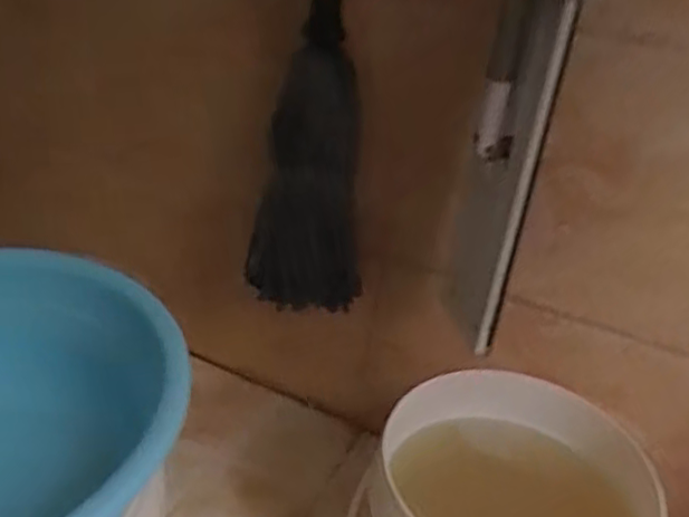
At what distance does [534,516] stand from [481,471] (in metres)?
0.063

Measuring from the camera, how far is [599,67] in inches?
25.42

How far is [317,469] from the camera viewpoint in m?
0.994

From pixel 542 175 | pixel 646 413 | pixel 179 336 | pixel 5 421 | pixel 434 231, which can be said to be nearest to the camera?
pixel 179 336

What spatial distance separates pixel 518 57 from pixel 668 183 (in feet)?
0.686

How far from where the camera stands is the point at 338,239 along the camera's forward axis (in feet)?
2.874

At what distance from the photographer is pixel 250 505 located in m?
0.942

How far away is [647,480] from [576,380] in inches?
7.95

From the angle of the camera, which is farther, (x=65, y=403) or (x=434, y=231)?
(x=434, y=231)

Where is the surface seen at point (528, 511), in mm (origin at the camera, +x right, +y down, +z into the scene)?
(176, 243, 703)

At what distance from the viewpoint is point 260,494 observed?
956mm

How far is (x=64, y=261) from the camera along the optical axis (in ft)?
1.940

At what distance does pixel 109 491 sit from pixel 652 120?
1.868 ft

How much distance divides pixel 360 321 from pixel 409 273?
0.408 ft

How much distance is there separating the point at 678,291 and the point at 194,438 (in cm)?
62.6

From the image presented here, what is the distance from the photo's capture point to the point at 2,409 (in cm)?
62.4

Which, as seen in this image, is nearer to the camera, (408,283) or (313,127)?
(313,127)

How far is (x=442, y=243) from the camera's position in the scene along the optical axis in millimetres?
1008

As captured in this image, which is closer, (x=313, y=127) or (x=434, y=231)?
(x=313, y=127)

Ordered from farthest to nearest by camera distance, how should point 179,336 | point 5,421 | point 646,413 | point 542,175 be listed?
point 646,413 → point 542,175 → point 5,421 → point 179,336

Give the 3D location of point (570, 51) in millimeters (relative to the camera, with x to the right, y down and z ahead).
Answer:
(186, -170, 621)

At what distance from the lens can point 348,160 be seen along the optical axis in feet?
2.653

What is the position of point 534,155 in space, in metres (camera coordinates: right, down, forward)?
(0.169, -0.091, 0.665)
